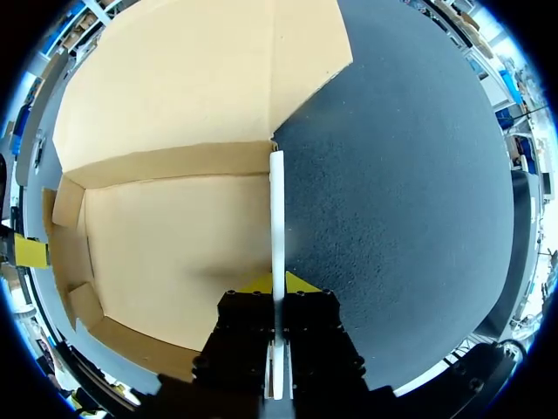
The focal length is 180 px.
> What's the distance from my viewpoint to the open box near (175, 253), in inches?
4 inches
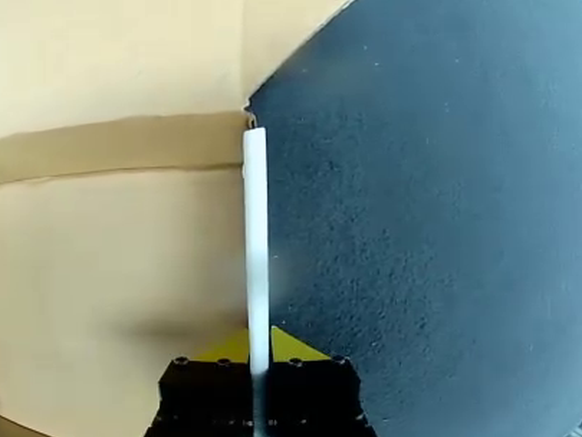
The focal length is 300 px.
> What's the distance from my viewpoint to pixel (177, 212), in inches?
4 inches
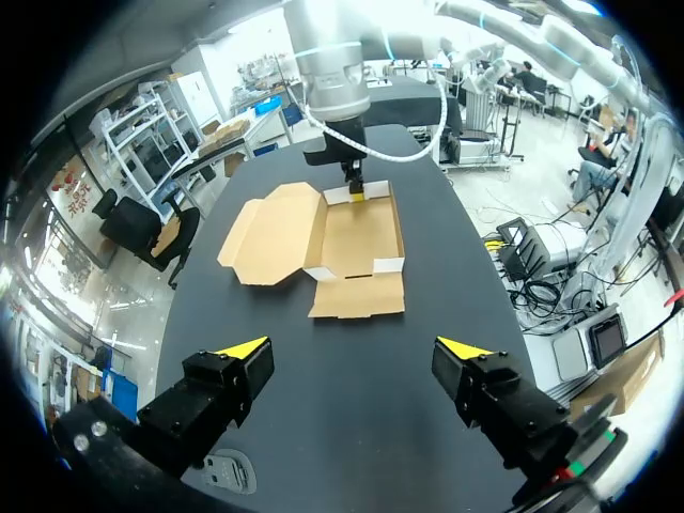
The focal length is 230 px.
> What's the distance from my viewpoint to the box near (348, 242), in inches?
16 inches
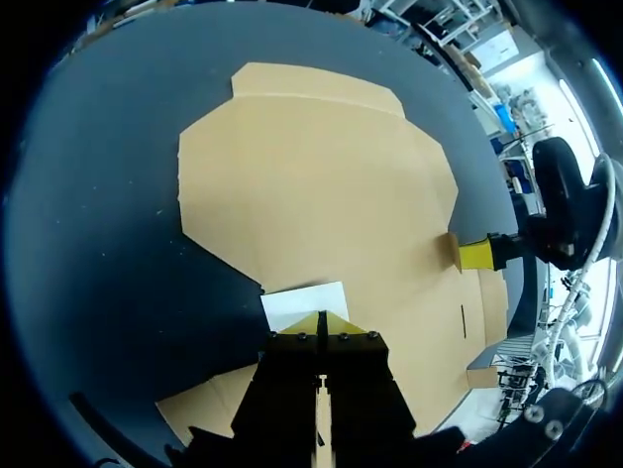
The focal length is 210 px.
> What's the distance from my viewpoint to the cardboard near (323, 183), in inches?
6 inches
